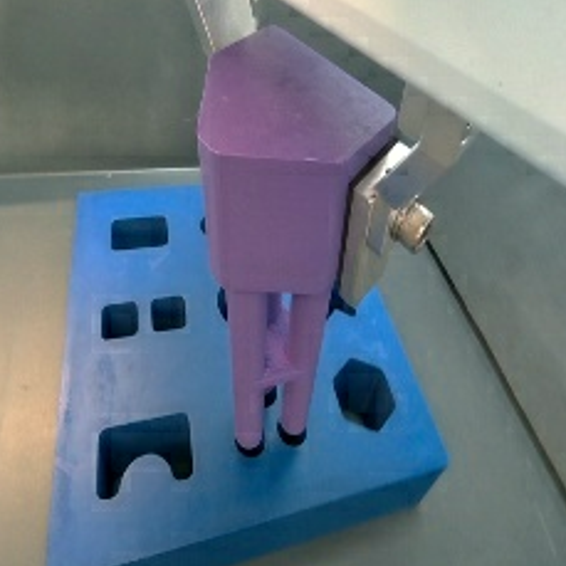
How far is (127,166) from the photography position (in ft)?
1.410

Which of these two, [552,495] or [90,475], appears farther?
[552,495]

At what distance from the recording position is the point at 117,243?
1.040ft

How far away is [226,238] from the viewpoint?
12.1cm

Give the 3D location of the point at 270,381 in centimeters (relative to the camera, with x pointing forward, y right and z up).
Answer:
(16.7, -0.5, -3.2)

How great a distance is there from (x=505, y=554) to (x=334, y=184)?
0.865 feet

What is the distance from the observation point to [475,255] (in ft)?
1.277

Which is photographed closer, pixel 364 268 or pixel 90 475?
pixel 364 268

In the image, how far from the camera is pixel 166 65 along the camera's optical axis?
399mm

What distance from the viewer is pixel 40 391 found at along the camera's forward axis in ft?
0.911

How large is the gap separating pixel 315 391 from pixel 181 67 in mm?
297

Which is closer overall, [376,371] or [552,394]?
[376,371]

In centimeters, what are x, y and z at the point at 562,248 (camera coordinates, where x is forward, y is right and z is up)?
(33.9, 24.7, 2.3)

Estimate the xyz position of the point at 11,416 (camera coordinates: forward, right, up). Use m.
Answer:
(0.265, -0.190, -0.070)

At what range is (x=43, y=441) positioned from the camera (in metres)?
0.259

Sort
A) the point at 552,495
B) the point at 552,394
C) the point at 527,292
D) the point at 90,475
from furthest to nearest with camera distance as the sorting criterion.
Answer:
the point at 527,292
the point at 552,394
the point at 552,495
the point at 90,475

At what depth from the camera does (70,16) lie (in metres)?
0.359

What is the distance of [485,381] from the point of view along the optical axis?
0.341m

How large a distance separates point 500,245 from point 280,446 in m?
0.278

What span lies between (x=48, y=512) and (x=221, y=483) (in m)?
0.118

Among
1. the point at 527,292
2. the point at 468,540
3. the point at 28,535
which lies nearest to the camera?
the point at 28,535

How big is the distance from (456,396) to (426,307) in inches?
3.00

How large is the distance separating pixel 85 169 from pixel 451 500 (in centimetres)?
42.2
